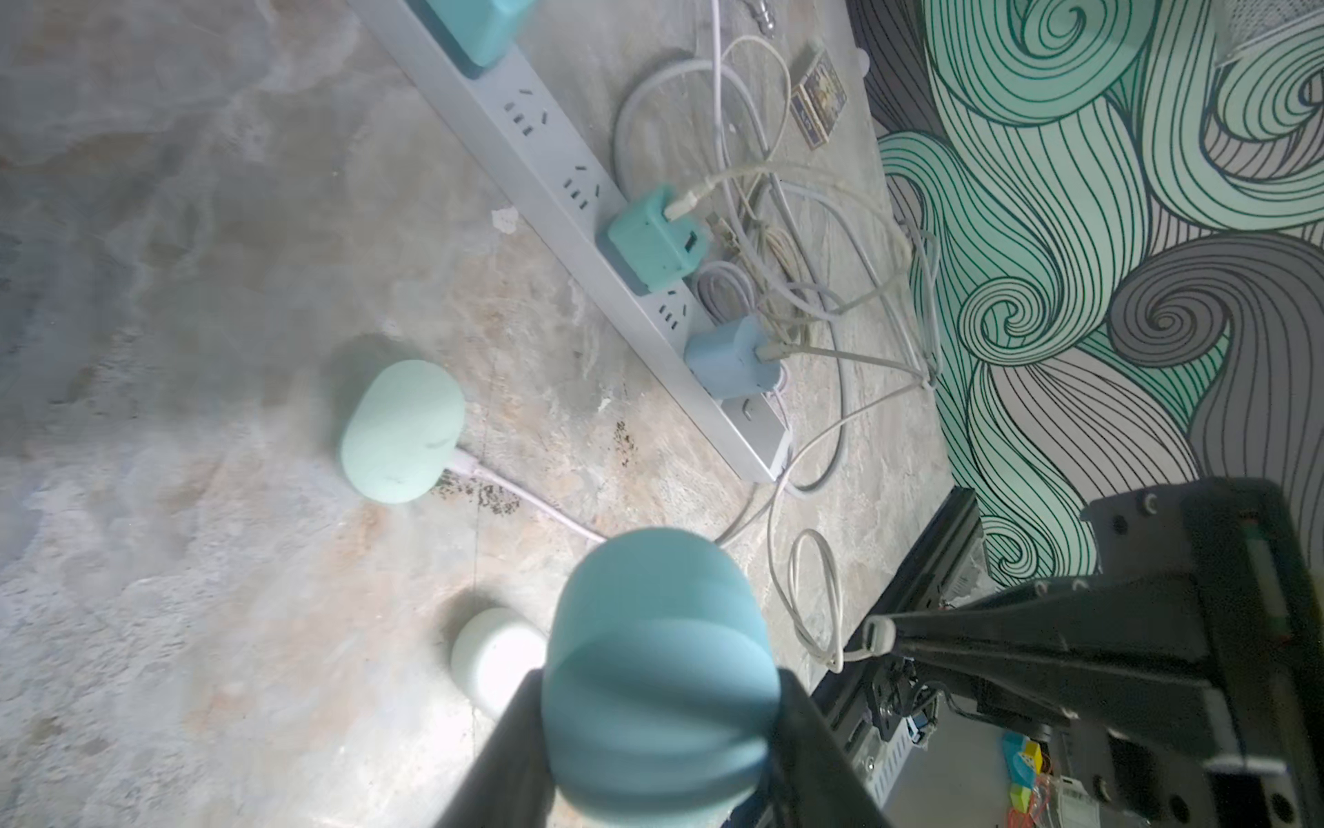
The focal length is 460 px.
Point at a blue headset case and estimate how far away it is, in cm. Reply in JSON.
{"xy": [659, 682], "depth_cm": 7.5}
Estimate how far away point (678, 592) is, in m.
0.078
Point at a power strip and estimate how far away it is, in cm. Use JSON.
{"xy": [566, 187], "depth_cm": 25.2}
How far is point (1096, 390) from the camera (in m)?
0.576
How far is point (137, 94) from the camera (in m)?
0.175
